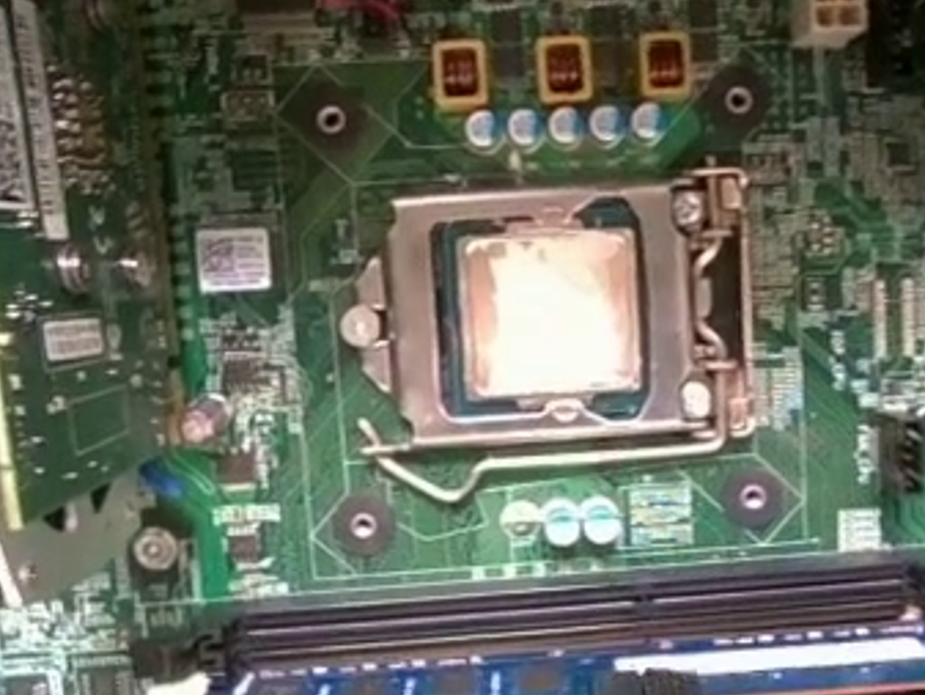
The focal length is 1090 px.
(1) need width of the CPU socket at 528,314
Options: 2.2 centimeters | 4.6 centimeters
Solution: 4.6 centimeters
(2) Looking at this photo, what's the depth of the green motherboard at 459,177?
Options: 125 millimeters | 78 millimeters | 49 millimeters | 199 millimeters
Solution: 199 millimeters
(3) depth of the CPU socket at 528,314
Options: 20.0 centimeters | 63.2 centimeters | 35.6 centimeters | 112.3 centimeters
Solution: 20.0 centimeters
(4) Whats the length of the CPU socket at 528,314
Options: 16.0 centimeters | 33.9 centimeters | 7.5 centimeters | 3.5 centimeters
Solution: 7.5 centimeters
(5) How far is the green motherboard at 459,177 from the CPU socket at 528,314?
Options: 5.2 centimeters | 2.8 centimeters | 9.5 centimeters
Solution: 2.8 centimeters
